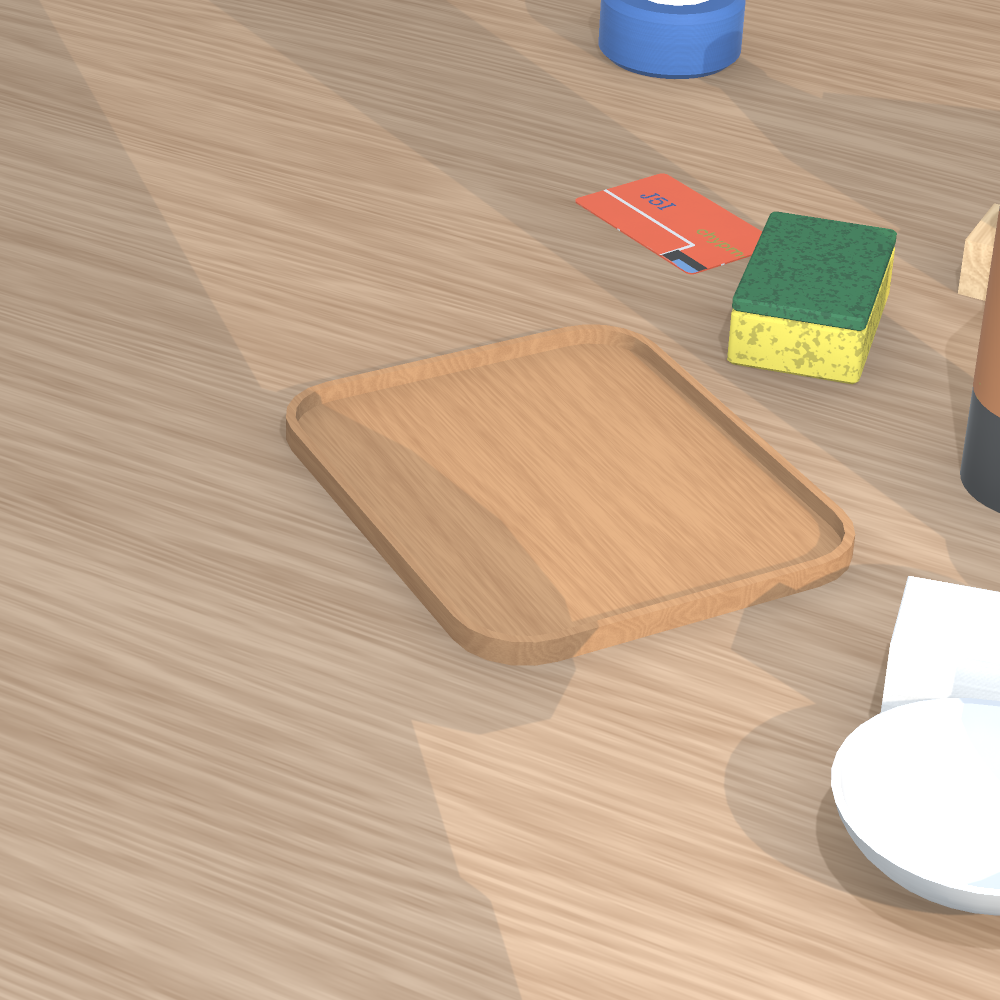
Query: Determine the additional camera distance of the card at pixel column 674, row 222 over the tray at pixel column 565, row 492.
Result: 19.9 cm
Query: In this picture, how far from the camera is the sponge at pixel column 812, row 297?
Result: 111.4 cm
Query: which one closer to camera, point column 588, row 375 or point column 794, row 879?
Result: point column 794, row 879
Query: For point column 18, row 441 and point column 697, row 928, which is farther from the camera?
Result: point column 18, row 441
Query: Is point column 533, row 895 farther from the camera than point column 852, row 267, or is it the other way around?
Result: point column 852, row 267
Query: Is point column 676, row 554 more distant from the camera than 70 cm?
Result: yes
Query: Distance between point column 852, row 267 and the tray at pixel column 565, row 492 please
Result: 18.5 cm
